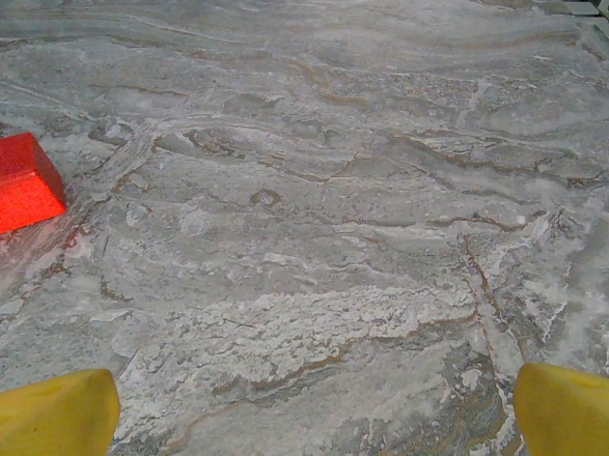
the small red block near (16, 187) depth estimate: 17.6 cm
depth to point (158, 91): 25.8 cm
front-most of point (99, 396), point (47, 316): point (99, 396)
